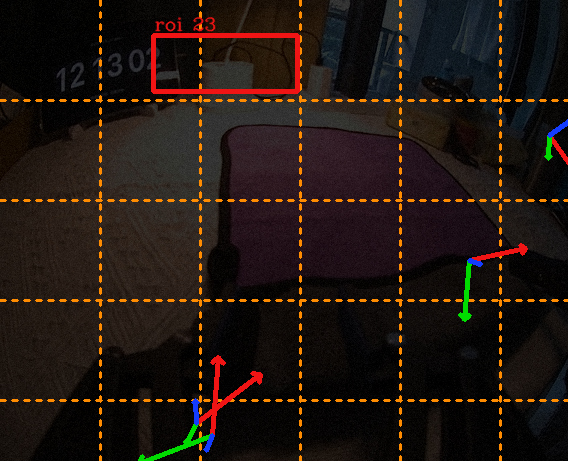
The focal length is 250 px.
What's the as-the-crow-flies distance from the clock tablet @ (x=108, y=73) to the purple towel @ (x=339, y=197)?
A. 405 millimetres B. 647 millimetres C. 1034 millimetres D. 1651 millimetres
A.

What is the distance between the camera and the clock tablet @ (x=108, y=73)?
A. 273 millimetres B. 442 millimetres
A.

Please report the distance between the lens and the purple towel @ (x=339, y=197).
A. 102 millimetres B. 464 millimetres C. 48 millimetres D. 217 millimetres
D.

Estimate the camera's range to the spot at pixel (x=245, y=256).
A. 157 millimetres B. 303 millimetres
A.

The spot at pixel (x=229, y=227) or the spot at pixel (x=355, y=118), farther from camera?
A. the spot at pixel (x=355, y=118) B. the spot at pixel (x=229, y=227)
A.

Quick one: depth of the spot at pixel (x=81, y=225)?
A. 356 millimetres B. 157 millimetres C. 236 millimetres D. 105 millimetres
B.

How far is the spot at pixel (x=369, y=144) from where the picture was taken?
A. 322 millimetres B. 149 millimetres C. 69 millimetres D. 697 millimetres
A.

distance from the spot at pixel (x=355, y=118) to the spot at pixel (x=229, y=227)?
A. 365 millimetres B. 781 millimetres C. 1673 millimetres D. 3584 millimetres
A.

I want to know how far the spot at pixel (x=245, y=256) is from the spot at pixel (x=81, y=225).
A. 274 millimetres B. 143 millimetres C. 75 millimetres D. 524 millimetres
B.

